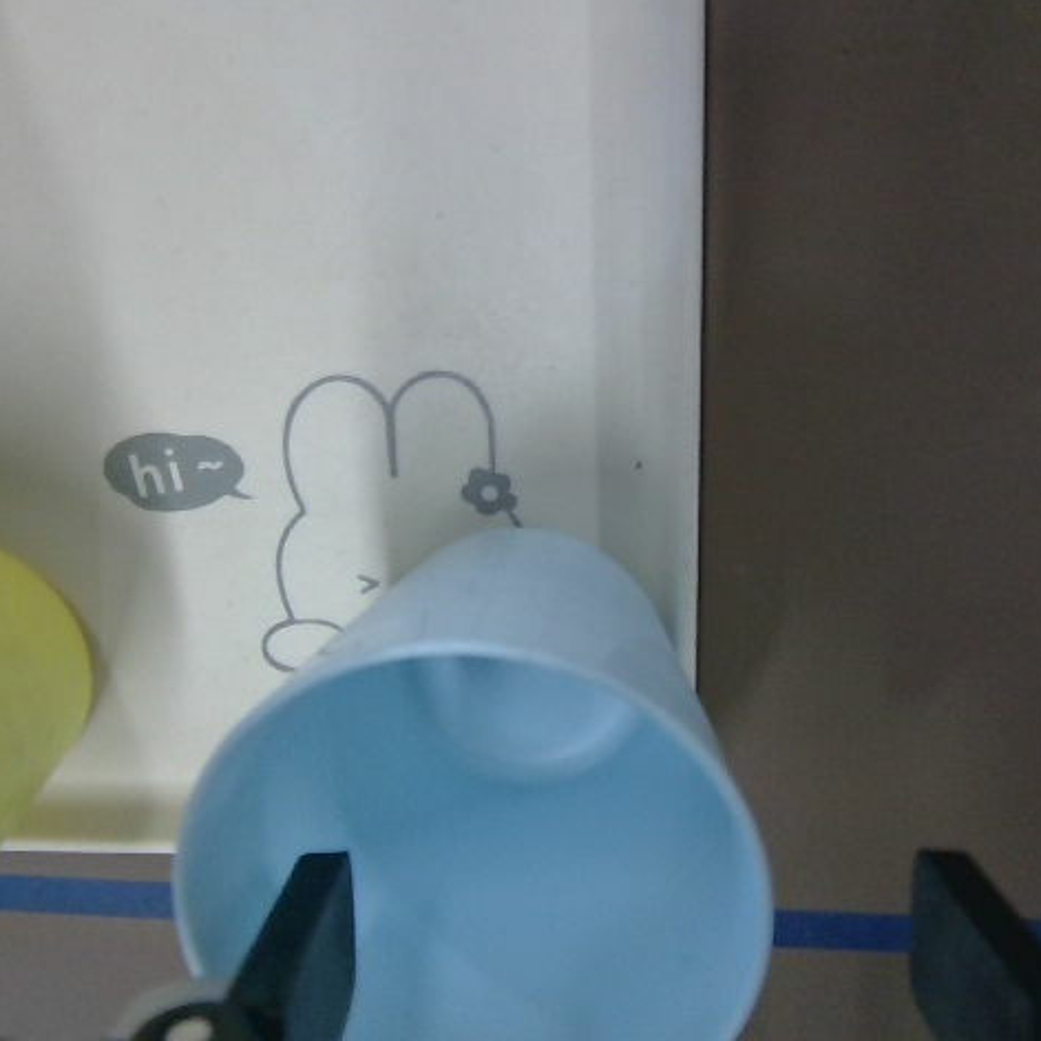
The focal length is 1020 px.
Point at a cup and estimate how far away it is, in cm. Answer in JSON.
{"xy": [498, 741], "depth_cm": 21.4}
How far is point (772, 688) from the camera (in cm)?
21.3
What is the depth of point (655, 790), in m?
0.187
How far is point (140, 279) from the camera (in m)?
0.195
